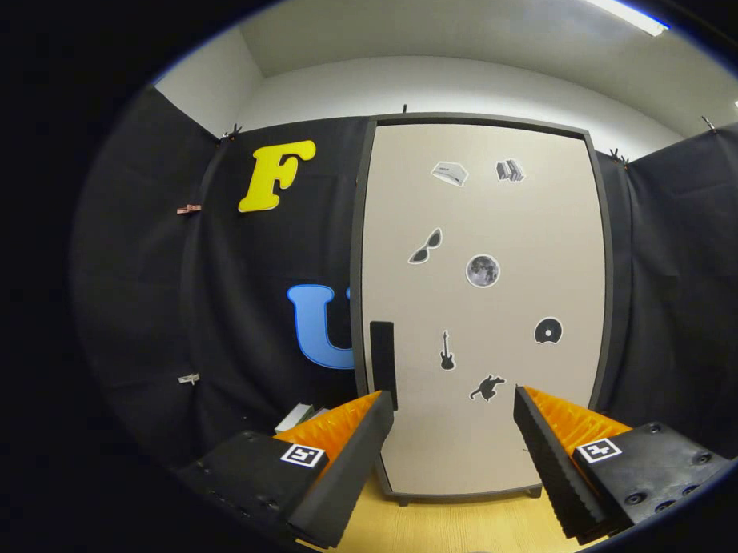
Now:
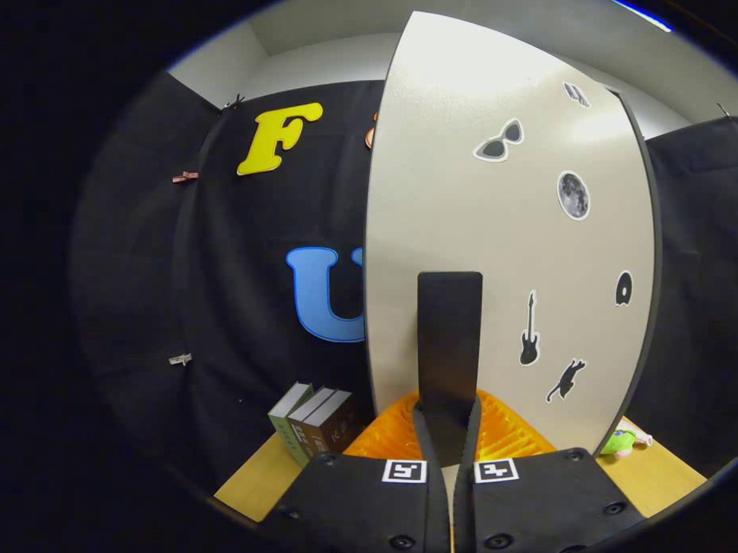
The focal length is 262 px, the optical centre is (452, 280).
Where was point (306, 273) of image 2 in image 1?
[306, 307]
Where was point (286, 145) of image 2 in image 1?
[283, 184]
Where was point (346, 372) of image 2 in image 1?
[342, 395]
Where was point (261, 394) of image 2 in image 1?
[266, 413]
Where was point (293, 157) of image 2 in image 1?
[290, 196]
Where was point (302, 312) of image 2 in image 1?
[303, 342]
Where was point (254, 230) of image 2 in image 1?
[258, 267]
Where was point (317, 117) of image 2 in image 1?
[311, 156]
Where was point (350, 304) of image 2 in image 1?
[345, 334]
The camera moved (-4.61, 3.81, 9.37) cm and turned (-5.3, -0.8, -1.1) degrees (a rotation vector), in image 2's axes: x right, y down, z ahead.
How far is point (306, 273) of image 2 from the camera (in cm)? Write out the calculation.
Same point in image 1: (306, 307)
Lens distortion: too large to triangulate
Estimated depth ≈ 62.0 cm
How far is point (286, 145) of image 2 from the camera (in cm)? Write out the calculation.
Same point in image 1: (283, 184)
Lens distortion: too large to triangulate
Estimated depth ≈ 56.3 cm
